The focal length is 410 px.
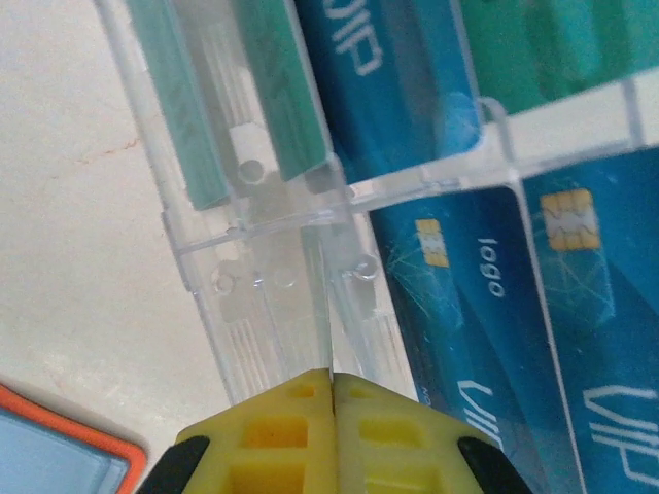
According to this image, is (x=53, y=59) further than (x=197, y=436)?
Yes

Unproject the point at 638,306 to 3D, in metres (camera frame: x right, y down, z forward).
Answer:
(0.051, 0.010, 0.066)

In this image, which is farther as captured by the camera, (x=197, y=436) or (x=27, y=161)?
(x=27, y=161)

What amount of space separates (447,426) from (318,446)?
0.022 meters

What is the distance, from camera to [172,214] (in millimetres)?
152

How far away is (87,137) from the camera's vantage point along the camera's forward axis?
5.74 inches

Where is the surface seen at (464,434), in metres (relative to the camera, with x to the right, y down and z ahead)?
(0.022, 0.030, 0.064)

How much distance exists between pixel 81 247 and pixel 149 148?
45 mm

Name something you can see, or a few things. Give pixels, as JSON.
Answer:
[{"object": "clear rack", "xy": [257, 288]}]

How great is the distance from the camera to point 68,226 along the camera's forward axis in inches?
5.85

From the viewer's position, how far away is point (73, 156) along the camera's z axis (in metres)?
0.146

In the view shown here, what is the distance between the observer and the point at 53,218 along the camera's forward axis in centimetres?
14.8

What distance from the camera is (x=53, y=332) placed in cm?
15.2

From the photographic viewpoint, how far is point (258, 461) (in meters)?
0.059

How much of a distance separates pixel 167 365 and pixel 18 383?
5.6cm

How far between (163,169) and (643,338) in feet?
0.483

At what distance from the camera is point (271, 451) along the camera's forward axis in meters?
0.060

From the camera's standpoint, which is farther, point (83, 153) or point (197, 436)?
point (83, 153)
